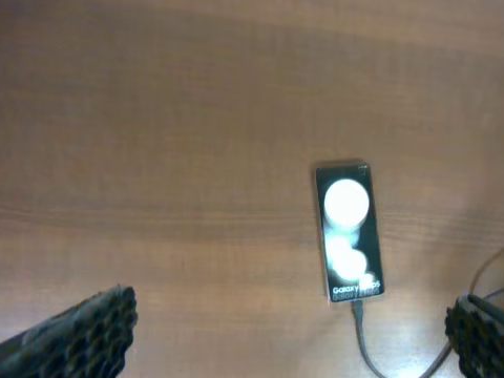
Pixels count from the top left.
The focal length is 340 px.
**Question:** how far in front of the tool tip is the phone located at 347,211, along the approach
**Answer:** 29.1 cm

**Question:** Left or right: which way must the jaws travel to line up with the phone located at 347,211?
**Answer:** right

